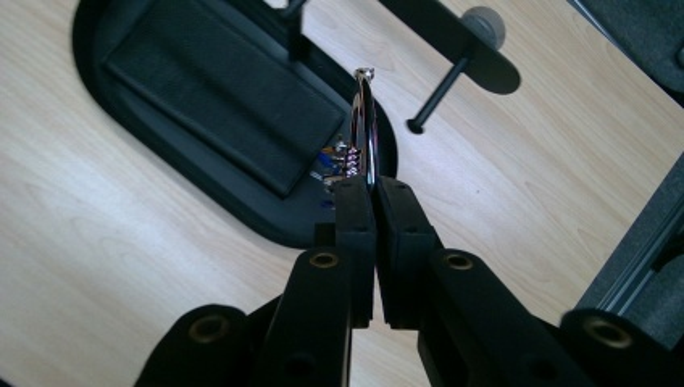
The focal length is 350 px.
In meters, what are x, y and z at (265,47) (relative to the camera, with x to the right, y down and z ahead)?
(-0.069, -0.133, 0.319)

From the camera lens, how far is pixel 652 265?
1.156 meters

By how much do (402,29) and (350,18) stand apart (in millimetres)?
51

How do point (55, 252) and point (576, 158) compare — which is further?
point (576, 158)

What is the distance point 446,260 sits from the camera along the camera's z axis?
0.240 ft

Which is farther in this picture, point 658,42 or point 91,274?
point 658,42

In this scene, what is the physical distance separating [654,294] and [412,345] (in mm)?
1288

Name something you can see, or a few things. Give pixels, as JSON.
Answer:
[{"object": "thin metal ring", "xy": [365, 121]}]

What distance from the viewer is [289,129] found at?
1.057 feet

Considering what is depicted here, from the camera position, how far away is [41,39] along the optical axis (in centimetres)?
29.6

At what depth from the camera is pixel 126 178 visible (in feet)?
1.003

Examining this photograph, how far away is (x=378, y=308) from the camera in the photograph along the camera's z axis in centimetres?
33.4

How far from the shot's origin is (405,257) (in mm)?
80

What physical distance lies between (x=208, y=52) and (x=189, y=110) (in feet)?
0.182

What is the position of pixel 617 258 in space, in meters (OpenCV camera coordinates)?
(0.904, 0.215, 1.141)

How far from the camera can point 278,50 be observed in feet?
1.051

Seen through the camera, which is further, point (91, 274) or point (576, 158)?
point (576, 158)

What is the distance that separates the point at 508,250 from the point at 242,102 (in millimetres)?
295
